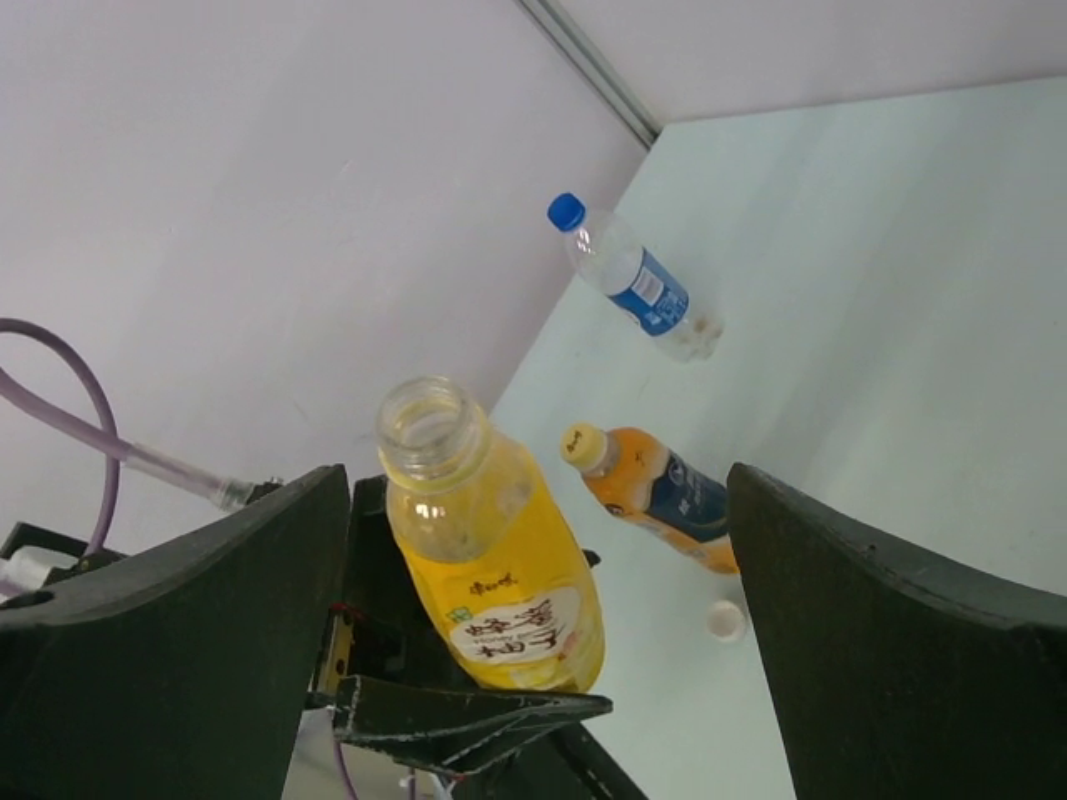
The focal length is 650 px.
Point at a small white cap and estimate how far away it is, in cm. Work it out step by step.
Position in the image: (727, 624)
Opposite edges: (727, 600), (727, 642)
Apparent size = 642 − 600 = 42 px
Real size ≈ 3.3 cm
Distance = focal length × real size / apparent size = 650 × 3.3 / 42 = 51.1 cm
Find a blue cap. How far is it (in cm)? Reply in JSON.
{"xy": [564, 212], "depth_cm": 56.7}
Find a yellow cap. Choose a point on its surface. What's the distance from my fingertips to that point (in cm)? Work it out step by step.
Where the fingertips would meet: at (535, 477), depth ≈ 14.9 cm
Yellow cap: at (584, 445), depth ≈ 43.1 cm
Forward = object depth − fingertip depth = 43.1 − 14.9 = 28.2 cm
Right of the fingertips ≈ 3.0 cm
Down from the fingertips ≈ 1.1 cm
Total distance = √(forward² + right² + down²) = √(28.2² + 3.0² + 1.1²) = 28.4 cm
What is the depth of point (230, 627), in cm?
9.3
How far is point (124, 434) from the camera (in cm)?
74.4
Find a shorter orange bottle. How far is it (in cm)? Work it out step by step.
Position in the image: (646, 487)
Opposite edges: (636, 523), (681, 461)
Apparent size = √((681 − 636)² + (523 − 461)²) = 77 px
Real size ≈ 5.6 cm
Distance = focal length × real size / apparent size = 650 × 5.6 / 77 = 47.3 cm
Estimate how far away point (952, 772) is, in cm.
7.1
